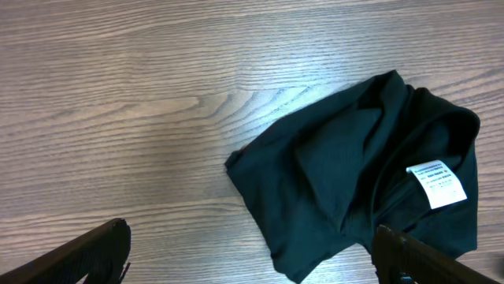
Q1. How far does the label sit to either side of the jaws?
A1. 0.138 meters right

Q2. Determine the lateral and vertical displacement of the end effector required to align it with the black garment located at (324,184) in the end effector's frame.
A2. 0.067 meters right, 0.067 meters down

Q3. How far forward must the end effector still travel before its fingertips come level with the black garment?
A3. about 0.125 meters

